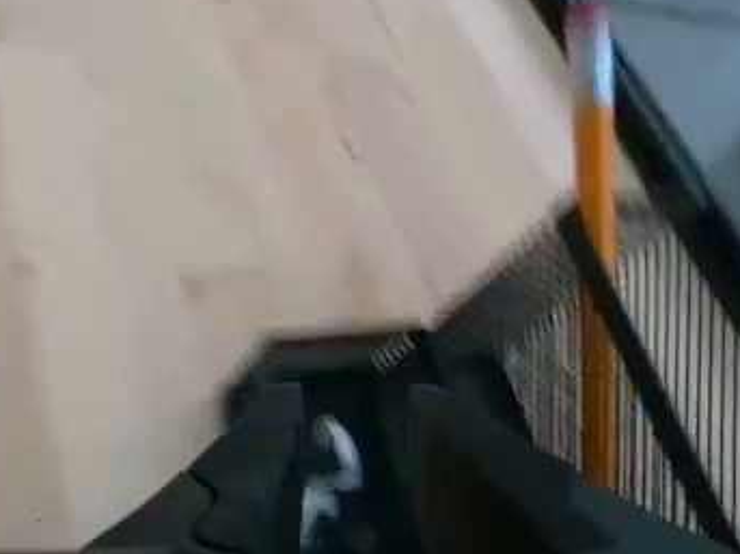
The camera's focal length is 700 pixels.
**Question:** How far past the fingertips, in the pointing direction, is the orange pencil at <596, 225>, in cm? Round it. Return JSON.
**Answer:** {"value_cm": 5}

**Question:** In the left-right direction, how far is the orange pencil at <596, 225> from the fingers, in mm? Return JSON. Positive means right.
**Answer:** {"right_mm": 58}

